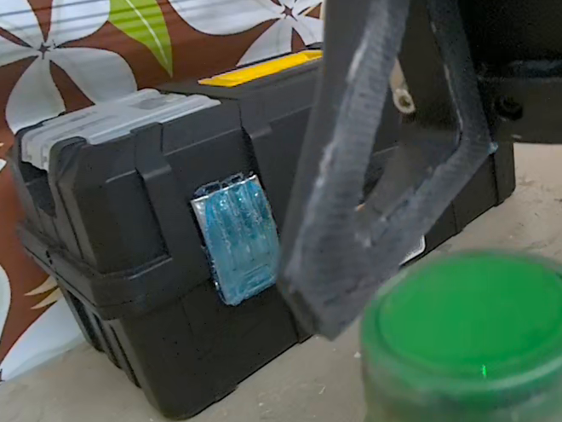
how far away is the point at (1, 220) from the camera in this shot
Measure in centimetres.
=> 59.3 centimetres
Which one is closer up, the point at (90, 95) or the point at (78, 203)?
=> the point at (78, 203)
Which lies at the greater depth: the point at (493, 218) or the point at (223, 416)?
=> the point at (493, 218)
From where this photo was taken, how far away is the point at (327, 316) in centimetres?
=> 9.2 centimetres
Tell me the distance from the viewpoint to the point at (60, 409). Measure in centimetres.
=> 51.0 centimetres
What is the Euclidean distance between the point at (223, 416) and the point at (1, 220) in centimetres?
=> 27.3 centimetres
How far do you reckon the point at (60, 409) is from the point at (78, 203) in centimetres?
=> 18.8 centimetres
